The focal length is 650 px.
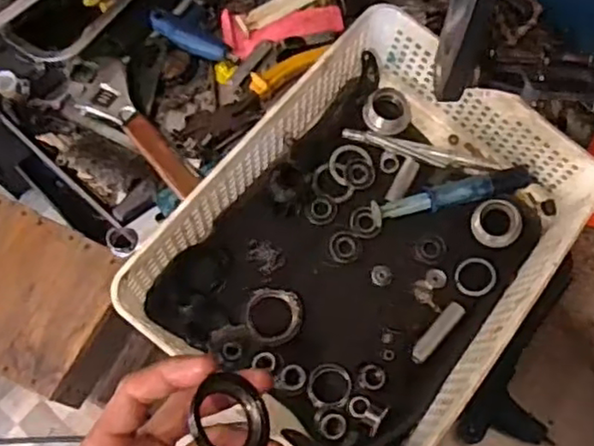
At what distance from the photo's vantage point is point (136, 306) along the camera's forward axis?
497mm

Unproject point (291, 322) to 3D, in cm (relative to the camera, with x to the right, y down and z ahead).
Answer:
(-0.2, 8.2, 53.3)

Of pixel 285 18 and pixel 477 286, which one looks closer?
pixel 477 286

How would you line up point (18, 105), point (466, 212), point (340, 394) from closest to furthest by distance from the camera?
point (340, 394), point (466, 212), point (18, 105)

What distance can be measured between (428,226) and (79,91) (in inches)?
14.08

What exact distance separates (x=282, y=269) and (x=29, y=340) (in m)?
0.688

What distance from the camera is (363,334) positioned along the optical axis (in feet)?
1.777

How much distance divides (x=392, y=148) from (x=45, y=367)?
2.444 feet

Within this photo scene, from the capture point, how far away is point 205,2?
0.696m

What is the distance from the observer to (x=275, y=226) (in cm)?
55.8

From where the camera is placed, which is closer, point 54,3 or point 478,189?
point 478,189

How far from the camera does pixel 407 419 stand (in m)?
0.499

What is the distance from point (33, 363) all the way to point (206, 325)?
65.2 cm

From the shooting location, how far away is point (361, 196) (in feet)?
1.872

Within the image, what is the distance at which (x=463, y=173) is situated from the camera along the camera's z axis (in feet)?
1.884

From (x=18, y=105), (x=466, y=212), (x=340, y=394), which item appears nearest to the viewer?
(x=340, y=394)

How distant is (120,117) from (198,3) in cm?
15.3

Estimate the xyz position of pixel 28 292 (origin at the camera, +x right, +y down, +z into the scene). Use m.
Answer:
(-0.429, 0.116, 1.115)

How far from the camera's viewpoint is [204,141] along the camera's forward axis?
0.614 meters

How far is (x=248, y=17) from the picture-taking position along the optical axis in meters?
0.665

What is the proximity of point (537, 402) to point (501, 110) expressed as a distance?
249 mm

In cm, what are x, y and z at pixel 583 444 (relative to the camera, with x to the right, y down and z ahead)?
(23.7, 18.3, 51.0)

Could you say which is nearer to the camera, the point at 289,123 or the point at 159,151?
the point at 289,123
